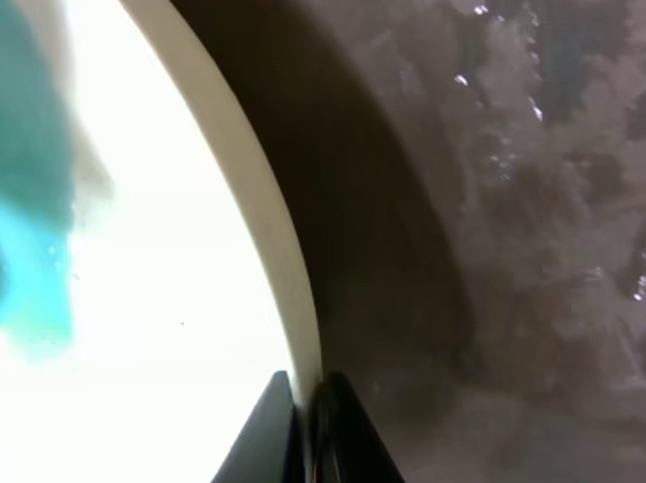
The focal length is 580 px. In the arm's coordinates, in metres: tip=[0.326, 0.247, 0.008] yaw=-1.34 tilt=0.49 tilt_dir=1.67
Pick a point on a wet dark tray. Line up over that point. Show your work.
Wet dark tray: pixel (636, 134)
Spot straight below the gripper: (348, 344)
Error right in the image ~ 0.040 m
Error up in the image ~ 0.046 m
Image right, in the arm's axes = (cos(yaw), sin(yaw)) = (cos(-1.34), sin(-1.34)) = (0.229, -0.973)
Image up, in the arm's axes = (-sin(yaw), cos(yaw)) = (0.973, 0.229)
Move = error right * image right + error up * image up = 0.040 * (0.229, -0.973) + 0.046 * (0.973, 0.229) = (0.054, -0.028) m
Target = tip + move = (0.326, 0.247) + (0.054, -0.028) = (0.380, 0.219) m
Length of the move = sqrt(0.054**2 + (-0.028)**2) = 0.061 m
Lined up before the move (within 0.02 m)? 0.061 >= 0.02, so no
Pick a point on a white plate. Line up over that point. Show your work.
White plate: pixel (154, 330)
Spot straight below the gripper: (348, 344)
Error right in the image ~ -0.043 m
Error up in the image ~ -0.009 m, ignoring height (the point only appears above the landing spot because of the viewpoint)
Image right, in the arm's axes = (cos(yaw), sin(yaw)) = (cos(-1.34), sin(-1.34)) = (0.229, -0.973)
Image up, in the arm's axes = (-sin(yaw), cos(yaw)) = (0.973, 0.229)
Move = error right * image right + error up * image up = -0.043 * (0.229, -0.973) + (-0.009) * (0.973, 0.229) = (-0.019, 0.040) m
Target = tip + move = (0.326, 0.247) + (-0.019, 0.040) = (0.307, 0.287) m
Length of the move = sqrt((-0.019)**2 + 0.040**2) = 0.044 m
Lined up before the move (within 0.02 m)? 0.044 >= 0.02, so no
